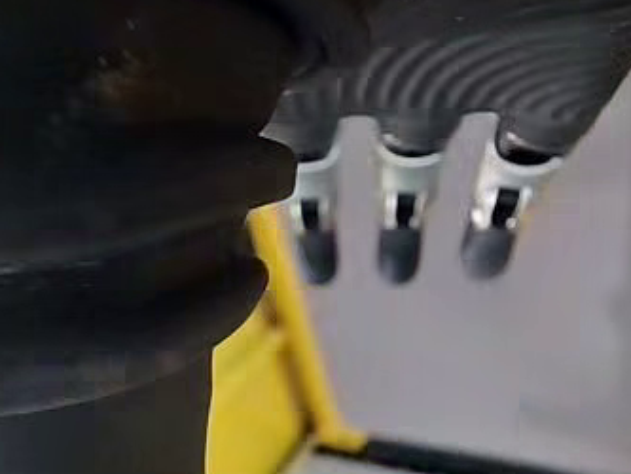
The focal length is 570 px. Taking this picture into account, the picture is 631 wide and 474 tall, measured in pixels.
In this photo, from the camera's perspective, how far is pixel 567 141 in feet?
0.405

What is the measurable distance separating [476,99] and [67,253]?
2.94 inches

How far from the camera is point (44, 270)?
61 mm

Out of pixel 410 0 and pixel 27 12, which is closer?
pixel 27 12

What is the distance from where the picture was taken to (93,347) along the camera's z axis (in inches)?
2.51

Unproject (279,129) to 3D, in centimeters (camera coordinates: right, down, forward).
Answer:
(-0.7, -2.0, 11.4)

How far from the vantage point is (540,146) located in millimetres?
127

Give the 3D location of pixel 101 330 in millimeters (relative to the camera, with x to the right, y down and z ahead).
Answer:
(-24, 11, 65)

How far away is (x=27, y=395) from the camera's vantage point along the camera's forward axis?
62 millimetres

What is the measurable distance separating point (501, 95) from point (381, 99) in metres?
0.021

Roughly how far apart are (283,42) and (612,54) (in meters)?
0.059

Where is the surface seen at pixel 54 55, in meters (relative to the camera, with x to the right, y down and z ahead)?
(-0.022, -0.015, 0.052)

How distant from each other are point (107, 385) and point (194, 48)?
37mm

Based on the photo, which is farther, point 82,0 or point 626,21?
point 626,21

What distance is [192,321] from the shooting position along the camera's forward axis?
69 millimetres

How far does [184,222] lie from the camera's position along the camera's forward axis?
6.3 cm

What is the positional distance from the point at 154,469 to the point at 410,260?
0.126m

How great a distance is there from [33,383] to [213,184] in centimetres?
3.0

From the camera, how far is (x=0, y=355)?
61mm

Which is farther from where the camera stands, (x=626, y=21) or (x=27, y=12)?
(x=626, y=21)

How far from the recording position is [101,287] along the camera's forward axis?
0.065m
